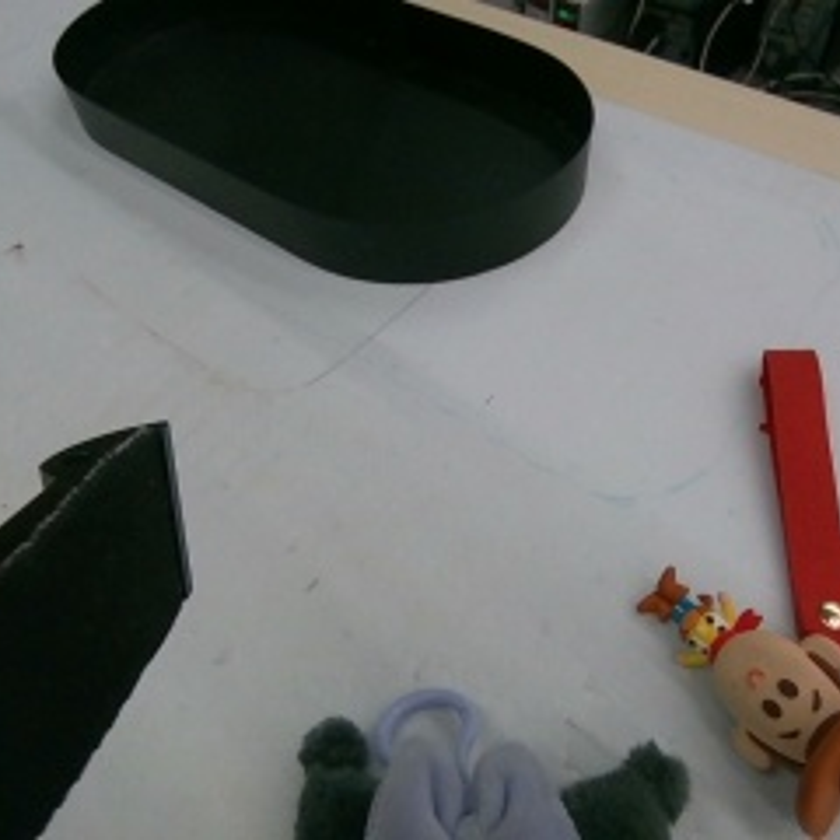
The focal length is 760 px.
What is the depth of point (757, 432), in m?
0.256
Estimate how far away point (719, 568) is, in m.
0.227
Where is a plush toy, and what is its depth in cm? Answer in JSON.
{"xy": [481, 789], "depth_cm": 15.4}
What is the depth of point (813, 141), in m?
0.391
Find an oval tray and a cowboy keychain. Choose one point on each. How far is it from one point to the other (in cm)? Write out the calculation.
Oval tray: pixel (456, 236), depth ≈ 29.1 cm
Cowboy keychain: pixel (785, 687), depth ≈ 18.4 cm
Difference across the image ≈ 15.7 cm
Depth difference = 29.1 − 18.4 = 10.7 cm
Total distance = √(difference across the image² + depth difference²) = √(15.7² + 10.7²) = 19.0 cm
